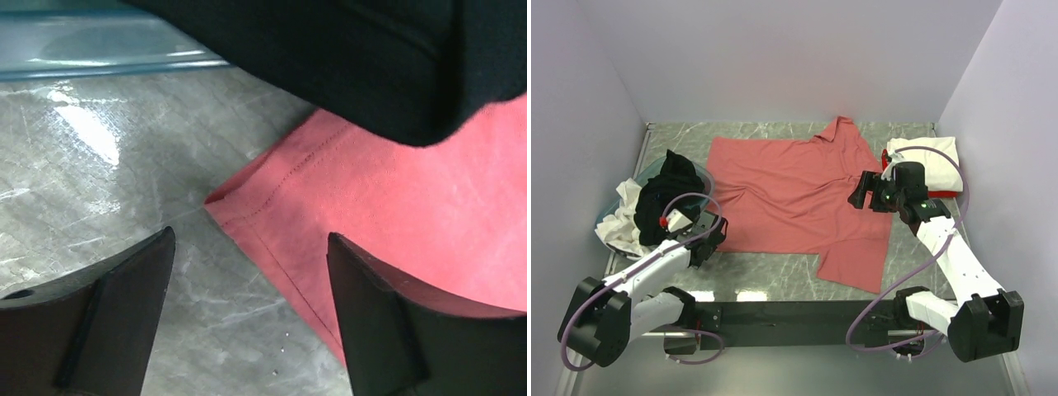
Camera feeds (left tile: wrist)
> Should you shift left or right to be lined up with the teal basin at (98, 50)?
Left.
